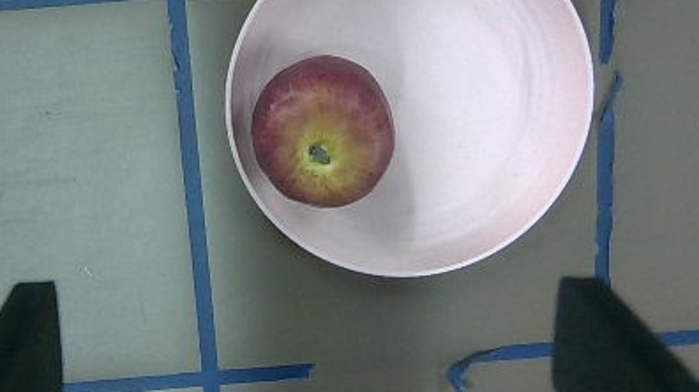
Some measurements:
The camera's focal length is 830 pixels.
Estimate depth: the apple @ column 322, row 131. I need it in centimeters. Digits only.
39.4

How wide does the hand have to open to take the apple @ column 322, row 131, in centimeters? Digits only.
6.8

